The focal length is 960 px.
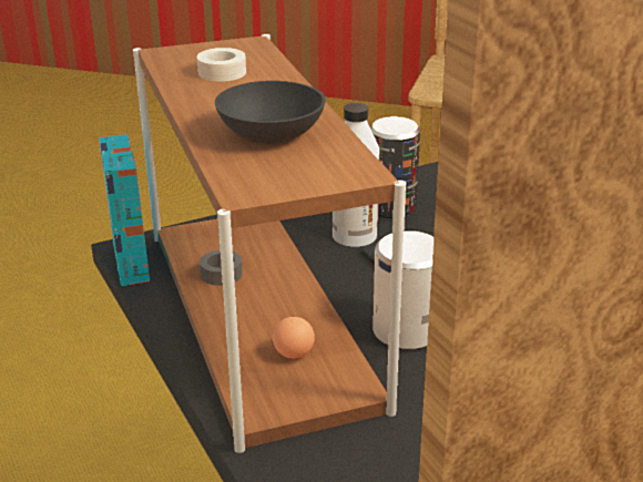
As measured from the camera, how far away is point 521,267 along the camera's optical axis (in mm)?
418

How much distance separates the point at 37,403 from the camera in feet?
7.905

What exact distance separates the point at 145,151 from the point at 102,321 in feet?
5.360

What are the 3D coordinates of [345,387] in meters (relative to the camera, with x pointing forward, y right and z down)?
(0.950, 0.024, 0.146)

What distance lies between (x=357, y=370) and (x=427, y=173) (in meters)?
0.498

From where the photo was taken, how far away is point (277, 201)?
0.785 meters

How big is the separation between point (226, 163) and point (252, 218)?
0.286 ft

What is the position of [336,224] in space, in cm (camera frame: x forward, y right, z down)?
(121.7, 1.9, -2.1)

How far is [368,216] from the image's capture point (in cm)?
120.2

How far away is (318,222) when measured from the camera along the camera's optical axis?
4.180ft

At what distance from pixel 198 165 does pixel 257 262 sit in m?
0.327

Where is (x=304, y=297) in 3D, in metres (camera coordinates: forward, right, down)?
(1.089, -0.020, 0.064)

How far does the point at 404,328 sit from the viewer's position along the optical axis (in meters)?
1.010

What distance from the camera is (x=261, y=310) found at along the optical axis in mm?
1067

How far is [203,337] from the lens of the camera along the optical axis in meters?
1.024

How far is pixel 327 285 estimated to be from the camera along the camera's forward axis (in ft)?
3.743
